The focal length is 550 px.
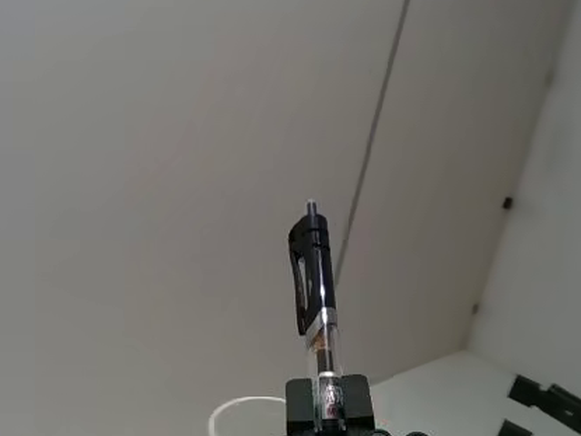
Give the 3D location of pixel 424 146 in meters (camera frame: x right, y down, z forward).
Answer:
(0.158, -0.084, 0.641)

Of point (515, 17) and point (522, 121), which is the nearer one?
point (515, 17)

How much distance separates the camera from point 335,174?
54.0cm

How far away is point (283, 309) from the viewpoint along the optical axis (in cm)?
54.5

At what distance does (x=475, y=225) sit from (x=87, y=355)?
0.593 m

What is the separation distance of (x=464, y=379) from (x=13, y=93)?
725 mm

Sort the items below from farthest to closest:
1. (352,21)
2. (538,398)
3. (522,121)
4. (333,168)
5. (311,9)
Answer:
(522,121), (333,168), (352,21), (311,9), (538,398)

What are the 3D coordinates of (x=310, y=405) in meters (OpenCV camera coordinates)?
(0.006, 0.053, 0.158)

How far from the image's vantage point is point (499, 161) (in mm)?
795

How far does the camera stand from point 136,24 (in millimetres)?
346

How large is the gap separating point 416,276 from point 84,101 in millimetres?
507

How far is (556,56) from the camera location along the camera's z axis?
82.8 centimetres

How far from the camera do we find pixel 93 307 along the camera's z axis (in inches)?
15.19

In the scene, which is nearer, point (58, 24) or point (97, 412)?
point (58, 24)

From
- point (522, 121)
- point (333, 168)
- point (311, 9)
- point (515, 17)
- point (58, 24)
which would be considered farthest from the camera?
point (522, 121)

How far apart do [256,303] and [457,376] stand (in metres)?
0.444

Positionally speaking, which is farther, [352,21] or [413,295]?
[413,295]

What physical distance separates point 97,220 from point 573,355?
74.5 centimetres

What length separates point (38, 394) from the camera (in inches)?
14.71

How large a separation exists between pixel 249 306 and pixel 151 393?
0.369 ft

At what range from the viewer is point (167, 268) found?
424 mm

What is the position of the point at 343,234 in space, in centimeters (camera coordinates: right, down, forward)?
(5.6, 1.8, 58.2)

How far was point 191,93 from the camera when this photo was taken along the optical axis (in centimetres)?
39.1
